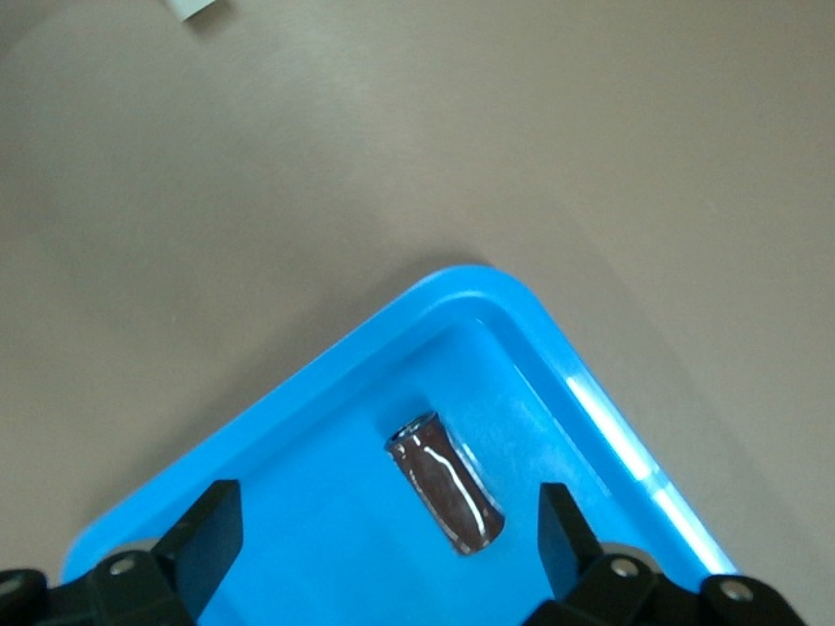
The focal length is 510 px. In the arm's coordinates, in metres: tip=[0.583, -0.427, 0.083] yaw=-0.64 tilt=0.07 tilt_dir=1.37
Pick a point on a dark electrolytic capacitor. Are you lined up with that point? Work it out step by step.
Dark electrolytic capacitor: at (444, 481)
Spot straight below the gripper: (403, 453)
Gap right in the image ≈ 0.018 m
Gap up in the image ≈ -0.013 m
Image right, in the arm's axes = (cos(yaw), sin(yaw)) = (cos(-0.64), sin(-0.64)) = (0.802, -0.597)
Image up, in the arm's axes = (-sin(yaw), cos(yaw)) = (0.597, 0.802)
Move = gap right × image right + gap up × image up = 0.018 × (0.802, -0.597) + (-0.013) × (0.597, 0.802) = (0.007, -0.021) m
Goal = tip + move = (0.583, -0.427) + (0.007, -0.021) = (0.590, -0.448) m
Distance to move = √(0.007² + (-0.021)²) = 0.022 m
Lined up (within 0.02 m)? 0.022 ≥ 0.02, so no
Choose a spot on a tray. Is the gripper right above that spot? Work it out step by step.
Tray: at (302, 523)
Spot straight below the gripper: (403, 453)
Gap right in the image ≈ -0.054 m
Gap up in the image ≈ -0.044 m
Image right, in the arm's axes = (cos(yaw), sin(yaw)) = (cos(-0.64), sin(-0.64)) = (0.802, -0.597)
Image up, in the arm's axes = (-sin(yaw), cos(yaw)) = (0.597, 0.802)
Move = gap right × image right + gap up × image up = -0.054 × (0.802, -0.597) + (-0.044) × (0.597, 0.802) = (-0.070, -0.003) m
Goal = tip + move = (0.583, -0.427) + (-0.070, -0.003) = (0.513, -0.430) m
Distance to move = √((-0.070)² + (-0.003)²) = 0.070 m
Lined up (within 0.02 m)? 0.070 ≥ 0.02, so no
